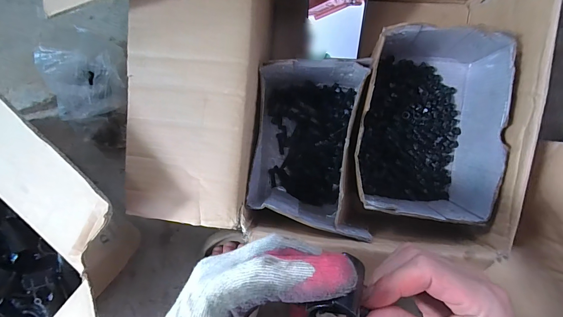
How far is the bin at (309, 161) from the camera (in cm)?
39.4
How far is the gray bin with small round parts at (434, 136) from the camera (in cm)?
37.9
